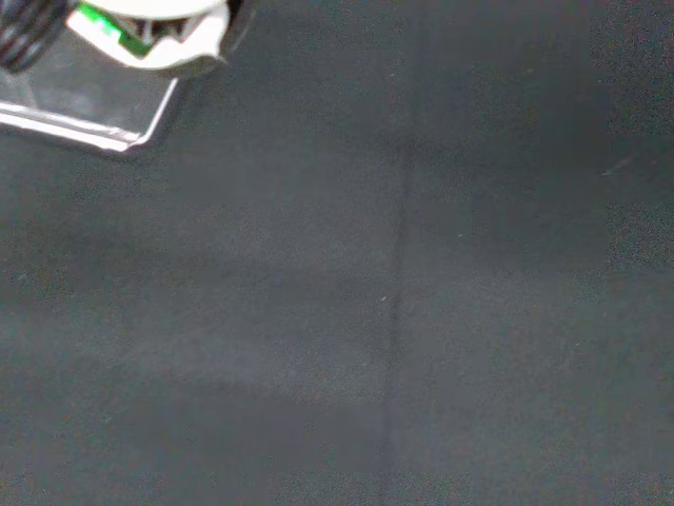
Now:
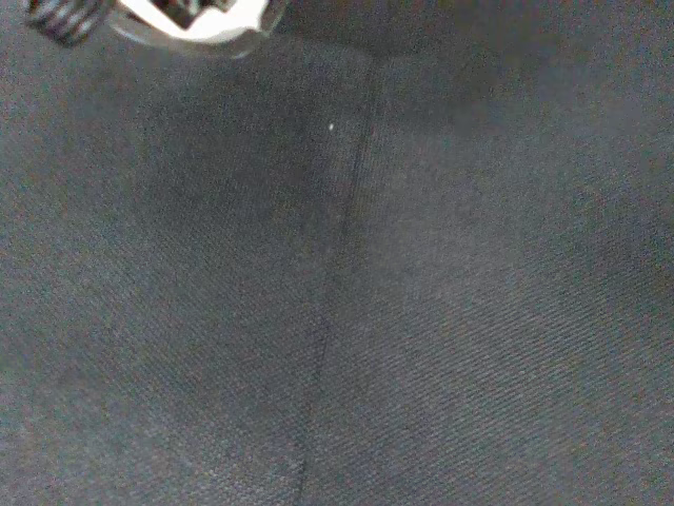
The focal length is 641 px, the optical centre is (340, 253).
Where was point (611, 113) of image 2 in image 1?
[505, 283]
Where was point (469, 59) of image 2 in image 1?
[441, 260]
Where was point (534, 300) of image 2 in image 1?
[476, 366]
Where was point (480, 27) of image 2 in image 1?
[446, 245]
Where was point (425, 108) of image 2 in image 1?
[424, 283]
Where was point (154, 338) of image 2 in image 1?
[323, 385]
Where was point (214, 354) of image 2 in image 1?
[348, 391]
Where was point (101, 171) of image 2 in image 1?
[292, 316]
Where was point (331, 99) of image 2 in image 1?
[383, 280]
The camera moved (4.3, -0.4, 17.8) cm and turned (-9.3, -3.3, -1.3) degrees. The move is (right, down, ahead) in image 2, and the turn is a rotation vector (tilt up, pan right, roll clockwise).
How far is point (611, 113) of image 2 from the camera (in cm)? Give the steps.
Match in image 1: (505, 283)
Lens distortion: small
Without the rotation = (505, 283) rotated by (9.3, 3.3, 1.3) degrees = (546, 182)
Disparity in y = 182 - 113 = 69 px
Pixels from centre = 182 - 253 = -71 px
Depth = (focal length × move down - pixels from centre × move ahead) / disparity = (641 × (-0.4) - (-71) × 17.8) / 69 = (-256.4 - (-1263.8)) / 69 = 1007.4 / 69 = 14.6 cm
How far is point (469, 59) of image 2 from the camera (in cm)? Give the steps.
Match in image 1: (441, 260)
Lens distortion: small
Without the rotation = (441, 260) rotated by (9.3, 3.3, 1.3) degrees = (482, 157)
Disparity in y = 157 - 59 = 98 px
Pixels from centre = 157 - 253 = -96 px
Depth = (focal length × move down - pixels from centre × move ahead) / disparity = (641 × (-0.4) - (-96) × 17.8) / 98 = (-256.4 - (-1708.8)) / 98 = 1452.4 / 98 = 14.8 cm
